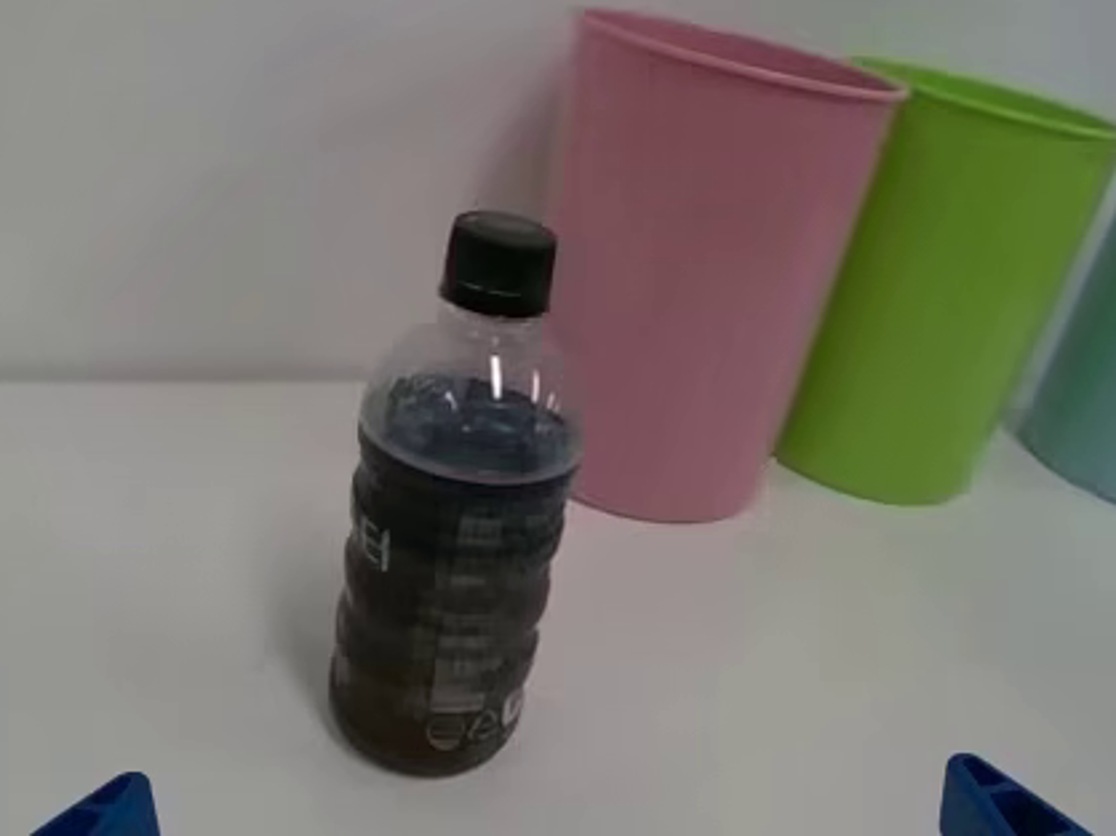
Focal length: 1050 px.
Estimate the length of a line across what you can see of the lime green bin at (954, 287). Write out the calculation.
Physical size ≈ 26.3 cm
Edges: (906, 505), (995, 87)
Size in pixels = sqrt((995 - 906)^2 + (505 - 87)^2) = 427 px
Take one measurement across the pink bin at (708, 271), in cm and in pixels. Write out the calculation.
Physical size ≈ 26.9 cm
Edges: (622, 518), (745, 39)
Size in pixels = sqrt((745 - 622)^2 + (518 - 39)^2) = 495 px
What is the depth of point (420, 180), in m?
0.57
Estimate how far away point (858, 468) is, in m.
0.61
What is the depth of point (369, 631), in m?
0.34
